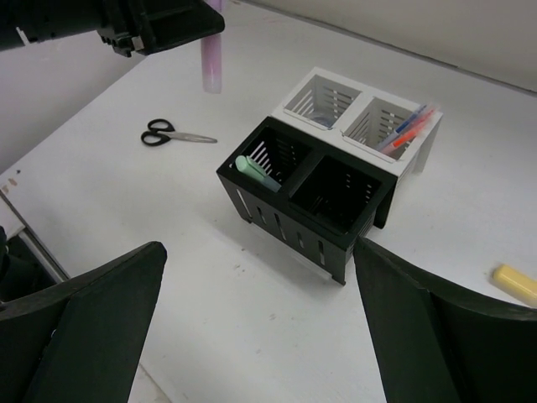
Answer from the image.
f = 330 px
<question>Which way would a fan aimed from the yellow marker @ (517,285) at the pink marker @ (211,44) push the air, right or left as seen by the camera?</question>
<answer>Left</answer>
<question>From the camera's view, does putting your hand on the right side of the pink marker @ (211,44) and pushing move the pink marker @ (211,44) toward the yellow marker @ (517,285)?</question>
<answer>No</answer>
